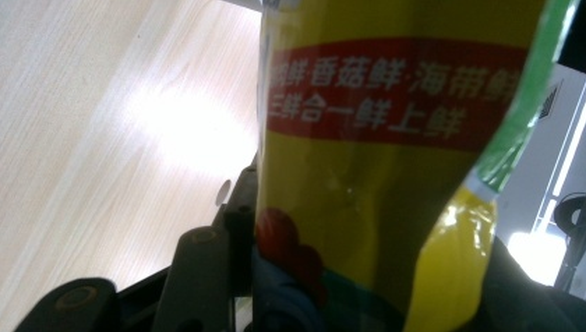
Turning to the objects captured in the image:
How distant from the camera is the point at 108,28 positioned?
17.8cm

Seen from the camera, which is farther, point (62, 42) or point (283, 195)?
point (62, 42)

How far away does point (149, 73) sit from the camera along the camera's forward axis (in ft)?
0.75

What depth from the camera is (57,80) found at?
163 mm

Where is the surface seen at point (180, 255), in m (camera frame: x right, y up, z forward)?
(-0.025, -0.020, 0.068)

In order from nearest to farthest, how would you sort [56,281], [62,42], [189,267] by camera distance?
[189,267], [62,42], [56,281]

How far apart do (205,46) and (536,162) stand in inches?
79.57

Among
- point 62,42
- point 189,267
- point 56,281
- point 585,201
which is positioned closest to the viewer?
point 189,267

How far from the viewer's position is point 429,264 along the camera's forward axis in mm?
57

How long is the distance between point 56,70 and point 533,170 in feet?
6.95

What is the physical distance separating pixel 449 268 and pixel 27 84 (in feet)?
0.64

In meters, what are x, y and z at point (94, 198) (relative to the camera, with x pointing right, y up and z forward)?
(-0.149, -0.025, 0.225)

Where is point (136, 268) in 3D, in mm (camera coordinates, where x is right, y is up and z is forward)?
(-173, -113, 332)

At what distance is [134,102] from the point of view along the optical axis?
8.82 inches

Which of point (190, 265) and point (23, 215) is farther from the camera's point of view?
point (23, 215)

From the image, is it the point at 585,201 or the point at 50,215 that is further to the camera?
the point at 585,201

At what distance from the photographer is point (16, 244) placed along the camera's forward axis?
7.06 inches

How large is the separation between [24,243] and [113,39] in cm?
13.7

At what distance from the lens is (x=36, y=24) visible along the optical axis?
0.14 meters

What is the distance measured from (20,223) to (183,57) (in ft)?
0.54

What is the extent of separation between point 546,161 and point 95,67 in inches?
84.74

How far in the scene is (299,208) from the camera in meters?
0.06

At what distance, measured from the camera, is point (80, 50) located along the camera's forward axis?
16.8 cm
